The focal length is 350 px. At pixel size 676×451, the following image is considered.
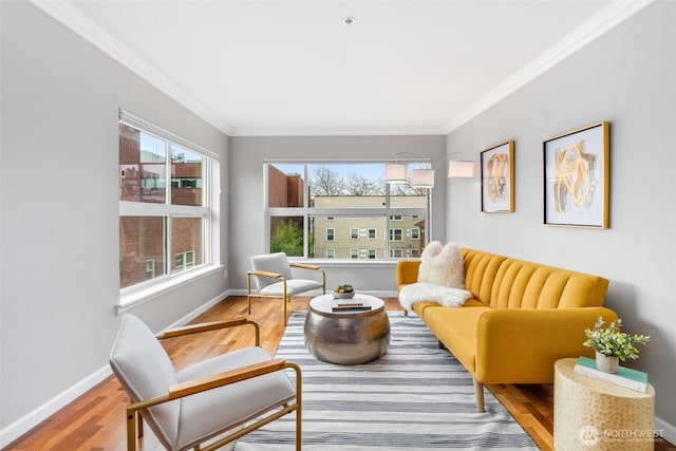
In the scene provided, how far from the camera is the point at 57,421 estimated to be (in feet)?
6.73

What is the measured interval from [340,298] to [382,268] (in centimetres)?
216

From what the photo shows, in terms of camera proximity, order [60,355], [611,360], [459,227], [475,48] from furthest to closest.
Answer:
[459,227], [475,48], [60,355], [611,360]

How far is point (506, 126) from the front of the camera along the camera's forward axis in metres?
3.52

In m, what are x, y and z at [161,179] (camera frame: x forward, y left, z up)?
(3.61, 1.83, 0.48)

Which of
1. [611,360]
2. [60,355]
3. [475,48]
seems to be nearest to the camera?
[611,360]

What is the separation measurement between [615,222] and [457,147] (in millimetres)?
2728

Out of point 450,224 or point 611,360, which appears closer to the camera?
point 611,360

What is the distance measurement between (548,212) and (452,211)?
213 centimetres

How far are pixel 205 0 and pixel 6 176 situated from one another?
148 centimetres

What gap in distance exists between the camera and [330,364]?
2.81 m

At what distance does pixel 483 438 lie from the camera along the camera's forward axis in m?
1.88

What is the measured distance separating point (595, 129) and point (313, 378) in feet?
8.56

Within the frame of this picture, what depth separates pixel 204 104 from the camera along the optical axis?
4059 millimetres

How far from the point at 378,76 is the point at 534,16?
4.34 feet

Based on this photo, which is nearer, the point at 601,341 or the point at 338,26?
the point at 601,341

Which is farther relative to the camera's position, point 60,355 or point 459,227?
point 459,227

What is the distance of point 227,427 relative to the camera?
4.87ft

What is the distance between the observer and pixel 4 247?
183 cm

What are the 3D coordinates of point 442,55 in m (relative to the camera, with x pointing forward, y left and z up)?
(2.83, -0.84, 1.38)

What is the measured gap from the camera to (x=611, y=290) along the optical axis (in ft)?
7.36

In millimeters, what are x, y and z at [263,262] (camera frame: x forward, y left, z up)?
(4340, 926, -460)

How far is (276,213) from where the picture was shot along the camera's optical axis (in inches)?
210
